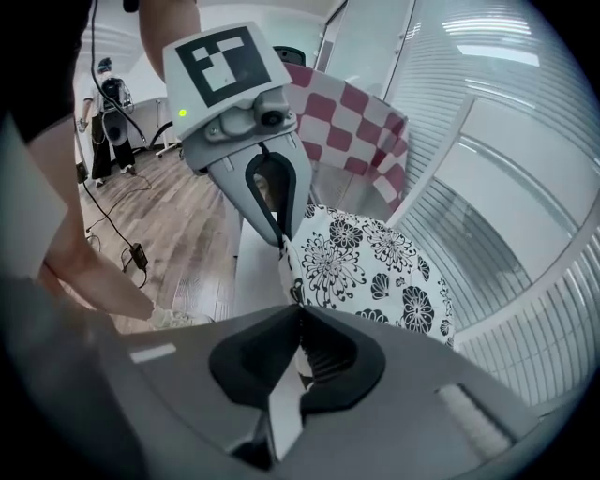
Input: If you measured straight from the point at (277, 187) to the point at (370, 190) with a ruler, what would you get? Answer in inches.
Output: Best guess: 19.7 in.
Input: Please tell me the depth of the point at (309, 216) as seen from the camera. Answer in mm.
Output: I'd say 312 mm.
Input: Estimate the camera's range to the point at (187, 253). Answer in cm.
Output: Close to 63.7 cm.
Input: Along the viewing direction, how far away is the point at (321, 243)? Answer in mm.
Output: Roughly 274 mm from the viewpoint.
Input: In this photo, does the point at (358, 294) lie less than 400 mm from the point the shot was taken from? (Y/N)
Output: Y
